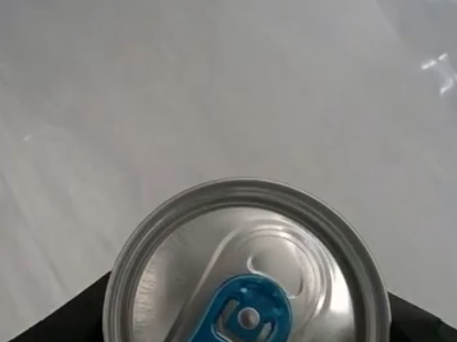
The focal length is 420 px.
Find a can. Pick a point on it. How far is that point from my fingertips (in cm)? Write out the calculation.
Where the fingertips would meet: at (217, 287), depth ≈ 11.0 cm
Can: at (247, 318), depth ≈ 7.5 cm
Forward = object depth - fingertip depth = 7.5 - 11.0 = -3.5 cm
Right of the fingertips ≈ 0.2 cm
Down from the fingertips ≈ 0.0 cm
Total distance = √(forward² + right² + down²) = √((-3.5)² + 0.2² + 0.0²) = 3.5 cm
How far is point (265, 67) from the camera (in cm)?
23.5
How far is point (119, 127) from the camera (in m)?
0.23
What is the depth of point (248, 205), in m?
0.08
